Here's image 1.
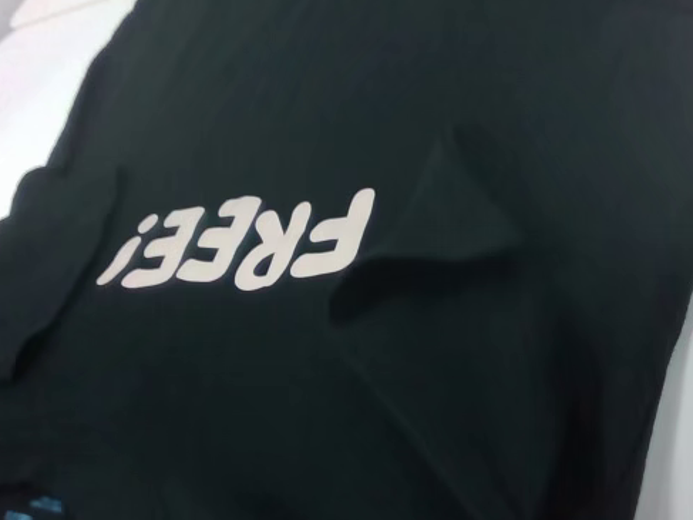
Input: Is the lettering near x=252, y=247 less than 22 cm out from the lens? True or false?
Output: false
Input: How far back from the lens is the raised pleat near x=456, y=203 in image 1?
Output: Its depth is about 34.5 cm.
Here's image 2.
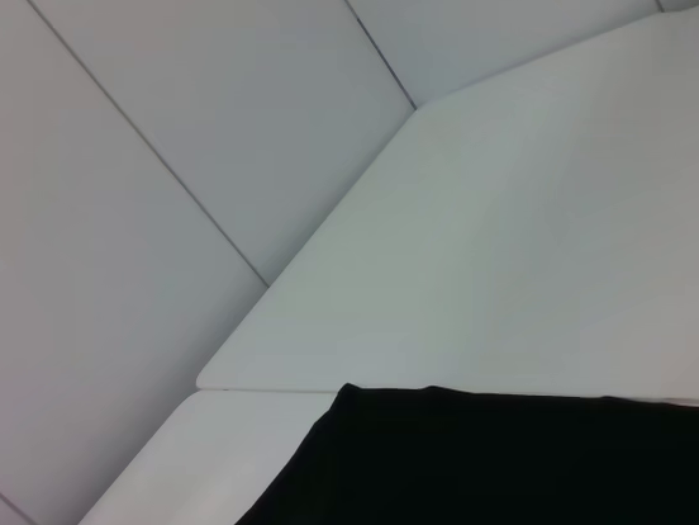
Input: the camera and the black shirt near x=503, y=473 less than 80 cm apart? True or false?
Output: true
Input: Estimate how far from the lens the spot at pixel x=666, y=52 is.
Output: Somewhere near 81.4 cm.
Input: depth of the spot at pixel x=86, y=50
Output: That's 86.7 cm.
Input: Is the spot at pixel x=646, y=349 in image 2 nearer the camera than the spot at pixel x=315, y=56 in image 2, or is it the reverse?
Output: The spot at pixel x=646, y=349 in image 2, I think.
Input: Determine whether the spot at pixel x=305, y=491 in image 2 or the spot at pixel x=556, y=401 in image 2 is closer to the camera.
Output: The spot at pixel x=556, y=401 in image 2 is in front.
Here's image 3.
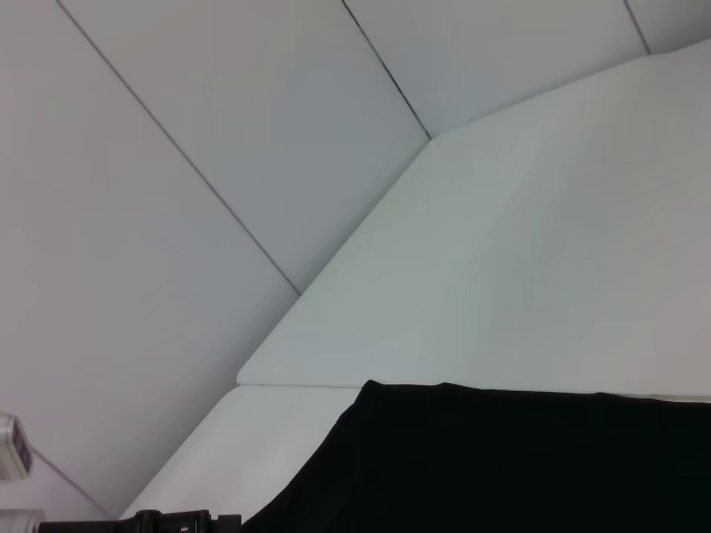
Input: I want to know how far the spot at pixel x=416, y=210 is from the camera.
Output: The camera is 96.1 cm from the spot at pixel x=416, y=210.
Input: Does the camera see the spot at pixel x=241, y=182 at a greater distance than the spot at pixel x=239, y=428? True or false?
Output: true
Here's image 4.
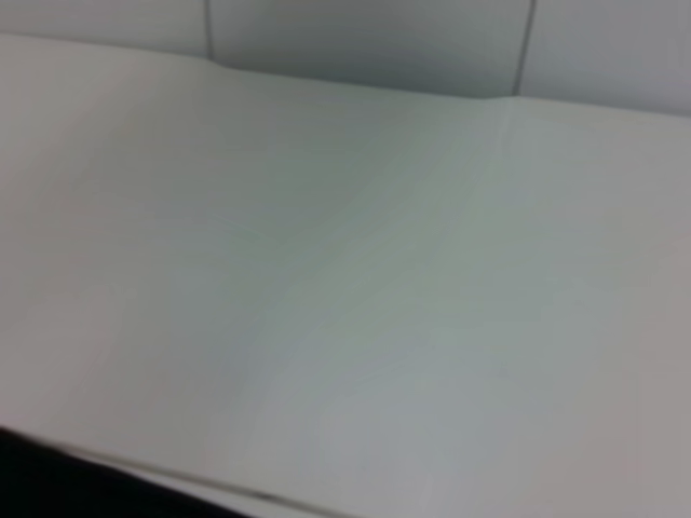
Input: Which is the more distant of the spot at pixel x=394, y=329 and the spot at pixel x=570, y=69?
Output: I'd go with the spot at pixel x=570, y=69.
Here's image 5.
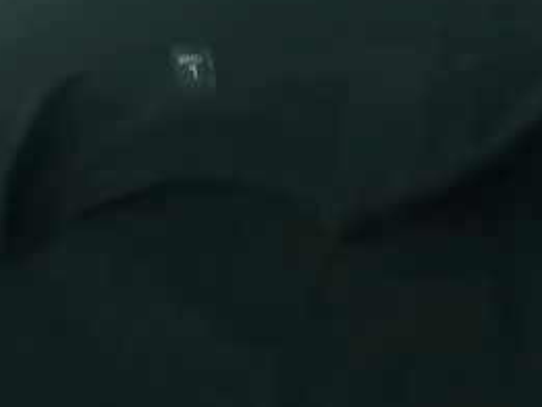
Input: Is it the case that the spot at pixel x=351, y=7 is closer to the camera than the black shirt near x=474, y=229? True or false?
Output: false
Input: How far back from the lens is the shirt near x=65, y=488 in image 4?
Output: Around 32.0 cm.
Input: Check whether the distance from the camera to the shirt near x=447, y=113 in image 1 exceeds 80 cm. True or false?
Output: false
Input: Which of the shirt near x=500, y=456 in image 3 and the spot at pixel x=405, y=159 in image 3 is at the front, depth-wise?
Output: The shirt near x=500, y=456 in image 3, it seems.
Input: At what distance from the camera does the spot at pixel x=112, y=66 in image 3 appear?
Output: It's 84.9 cm away.
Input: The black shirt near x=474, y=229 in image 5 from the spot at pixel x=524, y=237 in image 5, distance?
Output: I get 1.6 cm.
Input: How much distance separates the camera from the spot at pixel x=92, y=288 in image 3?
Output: Maybe 82.8 cm.
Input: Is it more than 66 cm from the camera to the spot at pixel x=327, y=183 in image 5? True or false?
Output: false
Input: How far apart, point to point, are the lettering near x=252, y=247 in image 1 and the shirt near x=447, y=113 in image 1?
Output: My estimate is 11.0 cm.
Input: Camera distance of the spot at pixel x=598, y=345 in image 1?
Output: The depth is 27.8 cm.
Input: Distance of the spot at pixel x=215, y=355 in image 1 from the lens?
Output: About 37.2 cm.
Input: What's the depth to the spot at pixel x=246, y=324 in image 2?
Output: I'd say 93.2 cm.
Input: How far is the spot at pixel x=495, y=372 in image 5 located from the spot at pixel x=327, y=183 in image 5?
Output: Somewhere around 9.9 cm.
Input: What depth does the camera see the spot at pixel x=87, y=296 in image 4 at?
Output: About 44.5 cm.
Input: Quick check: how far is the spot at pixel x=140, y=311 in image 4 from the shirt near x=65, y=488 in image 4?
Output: Close to 13.7 cm.
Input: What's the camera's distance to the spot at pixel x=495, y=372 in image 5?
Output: It's about 28.4 cm away.
